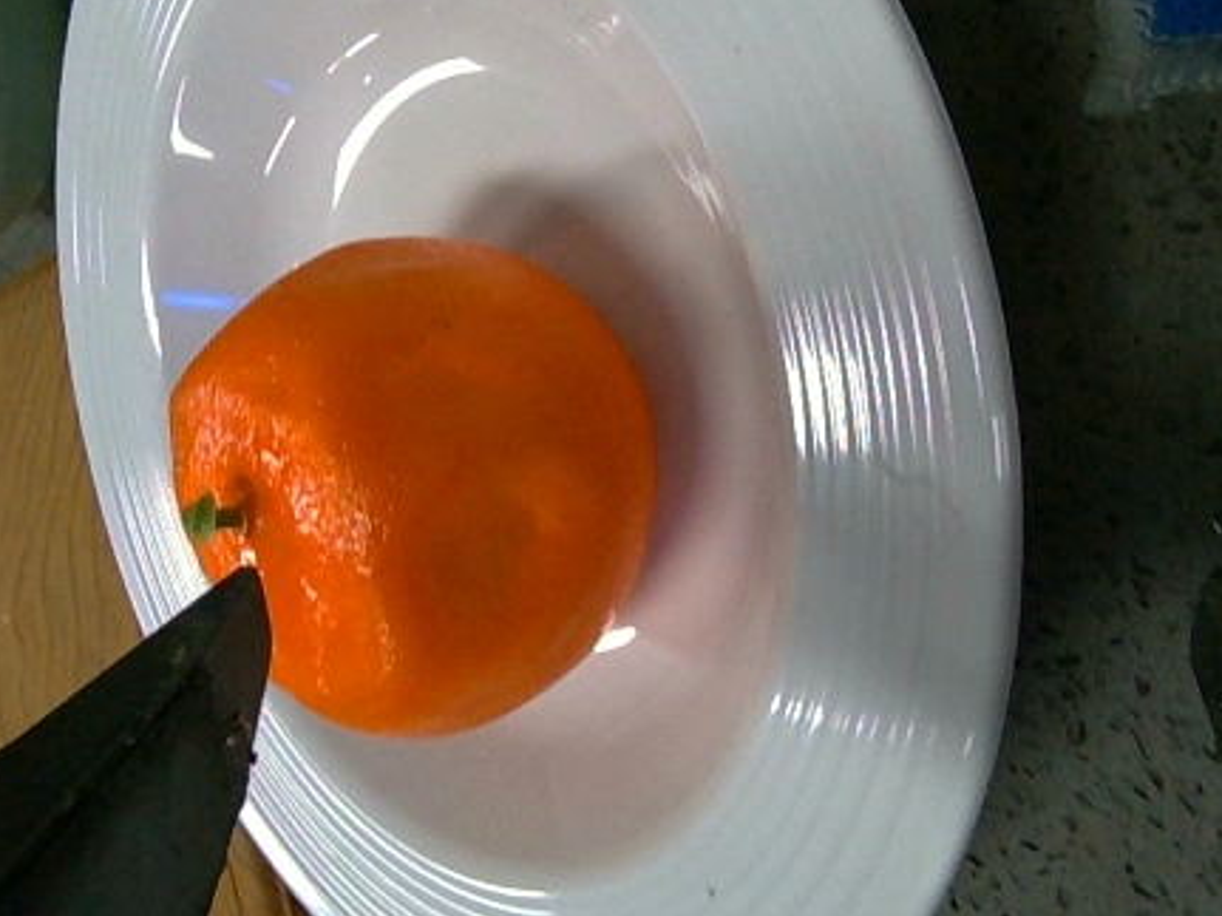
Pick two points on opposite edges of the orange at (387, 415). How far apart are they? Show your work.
Physical size ~ 6.8 cm
Endpoints: (295, 269), (554, 679)
Size in pixels = sqrt((554 - 295)**2 + (679 - 269)**2) = 485 px
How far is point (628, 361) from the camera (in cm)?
16.9
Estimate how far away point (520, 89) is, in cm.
18.1
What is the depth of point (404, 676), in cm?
14.4
